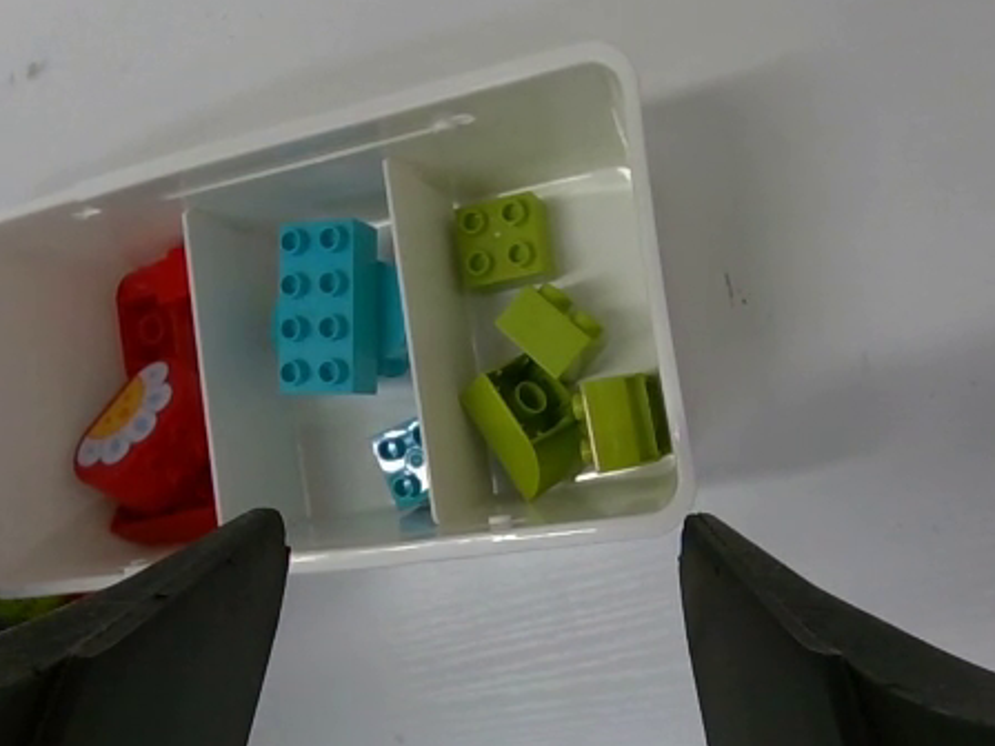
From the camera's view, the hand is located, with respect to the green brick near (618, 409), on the left.
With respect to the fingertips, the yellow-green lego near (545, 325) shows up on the right side of the frame.
